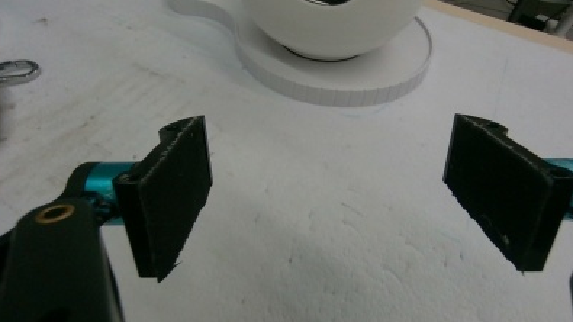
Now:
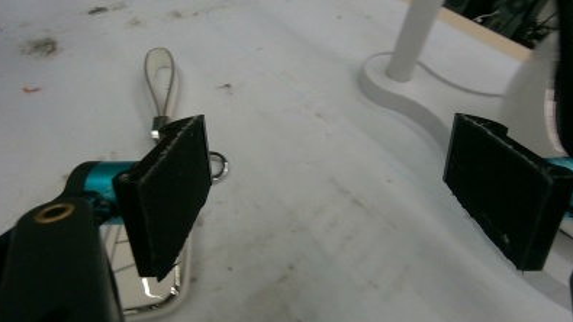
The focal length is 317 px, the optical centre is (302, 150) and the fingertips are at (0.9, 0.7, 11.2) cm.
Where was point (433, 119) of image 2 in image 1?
[223, 13]
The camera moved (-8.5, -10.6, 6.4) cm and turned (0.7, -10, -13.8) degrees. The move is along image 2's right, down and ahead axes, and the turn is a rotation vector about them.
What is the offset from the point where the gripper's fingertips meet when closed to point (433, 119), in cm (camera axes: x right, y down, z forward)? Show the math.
Match in image 1: (223, 13)
Lens distortion: small
With the camera's turn undone = (223, 13) rotated by (-0.7, 10, 13.8) degrees = (313, 12)
Disparity in x = 313 - 433 = -120 px
Pixels from centre = 313 - 302 = 11 px
Depth = (focal length * move right - pixels from centre * move ahead) / disparity = (317 * (-8.5) - 11 * 6.4) / (-120) = (-2694.5 - 70.4) / (-120) = -2764.9 / (-120) = 23.0 cm
Right of the camera = (x - centre x) * depth / focal length = (433 - 302) * 23.0 / 317 = 9.5 cm
Down from the camera = (y - centre y) * depth / focal length = (119 - 150) * 23.0 / 317 = -2.2 cm
Offset = (right, down, depth) - fingertips = (9.5, -2.2, 23.0) - (0.9, 0.7, 11.2) = (8.6, -2.9, 11.8) cm
Would closing now pinch that exact spot? no
